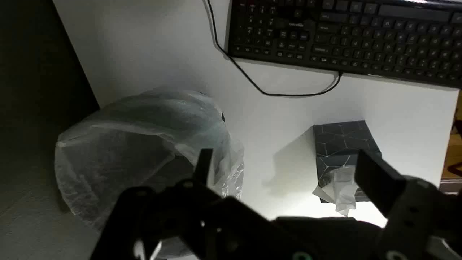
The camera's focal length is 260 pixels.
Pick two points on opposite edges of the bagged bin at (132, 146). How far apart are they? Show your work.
Physical size ≈ 28.7 cm
Opposite edges: (56, 176), (229, 136)
Apparent size = √((229 − 56)² + (176 − 136)²) = 178 px
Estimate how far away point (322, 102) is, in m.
0.566
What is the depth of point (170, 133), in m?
0.348
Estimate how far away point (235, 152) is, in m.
0.426
